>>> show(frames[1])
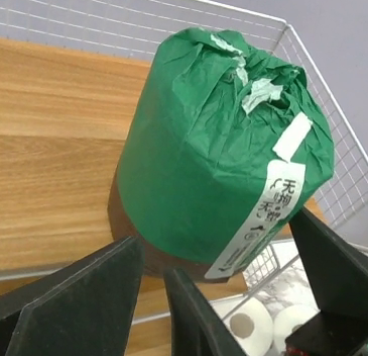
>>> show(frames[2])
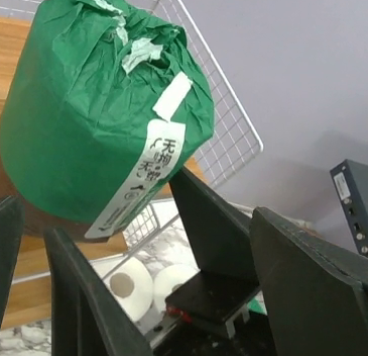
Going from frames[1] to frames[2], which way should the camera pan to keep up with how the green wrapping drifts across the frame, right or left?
left
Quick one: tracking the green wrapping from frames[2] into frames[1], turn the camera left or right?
right
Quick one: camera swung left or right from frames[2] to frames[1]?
left
